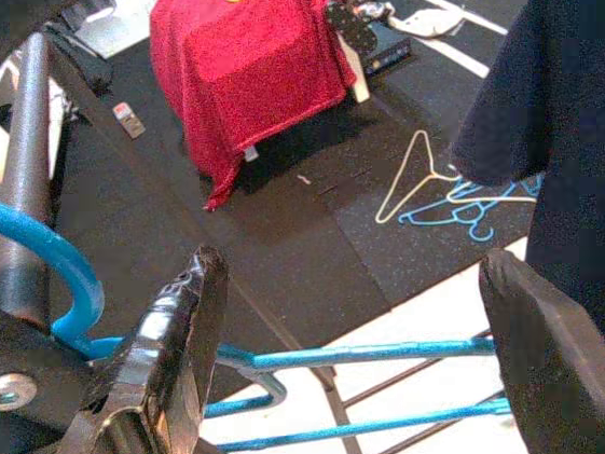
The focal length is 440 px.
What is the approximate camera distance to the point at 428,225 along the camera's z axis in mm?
1053

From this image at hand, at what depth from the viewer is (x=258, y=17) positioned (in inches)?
44.44

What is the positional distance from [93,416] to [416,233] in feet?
3.402

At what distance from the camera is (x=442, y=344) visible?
0.130 meters

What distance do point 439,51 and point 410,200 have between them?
0.633 m

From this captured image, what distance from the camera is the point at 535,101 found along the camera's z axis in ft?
1.113

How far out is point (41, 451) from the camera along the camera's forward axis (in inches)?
4.66

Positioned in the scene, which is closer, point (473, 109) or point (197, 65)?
point (473, 109)

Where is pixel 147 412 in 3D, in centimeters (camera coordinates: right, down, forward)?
(-2.2, 2.7, 6.3)

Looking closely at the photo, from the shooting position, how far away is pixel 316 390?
90.9 cm

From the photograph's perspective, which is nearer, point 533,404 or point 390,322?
point 533,404

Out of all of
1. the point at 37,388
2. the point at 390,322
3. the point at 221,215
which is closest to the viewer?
the point at 37,388

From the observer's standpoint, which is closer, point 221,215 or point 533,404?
point 533,404

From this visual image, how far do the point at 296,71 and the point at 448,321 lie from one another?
0.721 m

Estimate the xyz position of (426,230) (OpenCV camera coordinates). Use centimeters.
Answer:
(29.8, 0.8, 104.8)

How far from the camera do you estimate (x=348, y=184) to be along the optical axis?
3.993 feet

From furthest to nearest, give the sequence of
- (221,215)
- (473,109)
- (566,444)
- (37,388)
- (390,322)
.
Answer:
(221,215)
(390,322)
(473,109)
(37,388)
(566,444)

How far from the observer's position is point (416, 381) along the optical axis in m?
0.862

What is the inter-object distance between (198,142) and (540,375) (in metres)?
1.233

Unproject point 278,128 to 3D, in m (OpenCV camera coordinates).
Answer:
(-0.064, -0.266, 1.190)

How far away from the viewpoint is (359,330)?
0.964 m
